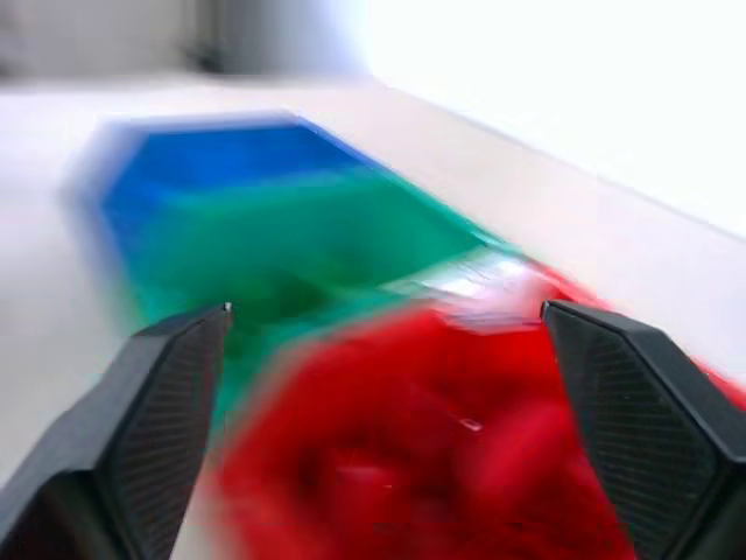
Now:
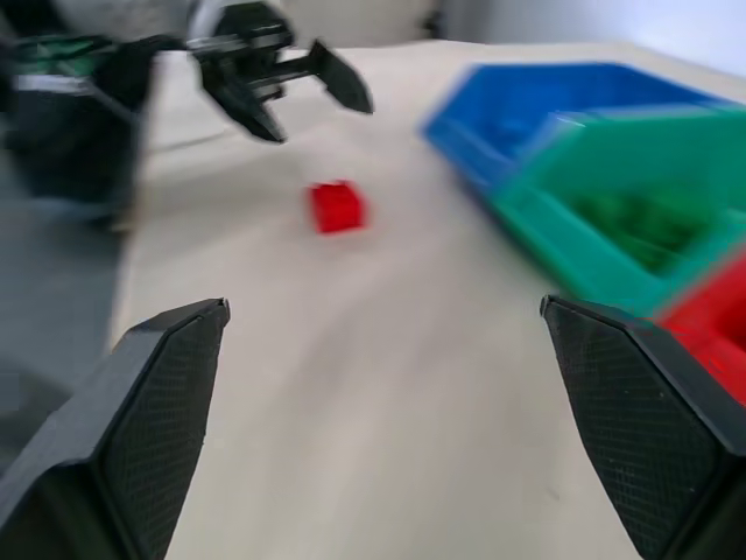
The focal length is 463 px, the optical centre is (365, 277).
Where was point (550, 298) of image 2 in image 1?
on the gripper
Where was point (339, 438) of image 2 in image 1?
out of view
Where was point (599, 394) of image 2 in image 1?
on the gripper
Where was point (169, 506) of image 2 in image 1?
on the gripper
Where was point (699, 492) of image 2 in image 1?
on the gripper
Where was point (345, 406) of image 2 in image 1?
out of view
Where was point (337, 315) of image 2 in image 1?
out of view
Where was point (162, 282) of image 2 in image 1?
out of view
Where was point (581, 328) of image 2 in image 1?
on the gripper
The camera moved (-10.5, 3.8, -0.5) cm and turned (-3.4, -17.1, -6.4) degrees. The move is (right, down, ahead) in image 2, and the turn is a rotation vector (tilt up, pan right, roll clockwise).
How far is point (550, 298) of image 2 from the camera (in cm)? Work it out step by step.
Match in image 1: it moves with the camera, so can't triangulate
Depth by eye ≈ 10.0 cm
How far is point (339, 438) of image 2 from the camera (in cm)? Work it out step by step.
Match in image 1: out of view, so can't triangulate
Depth by eye ≈ 17.9 cm
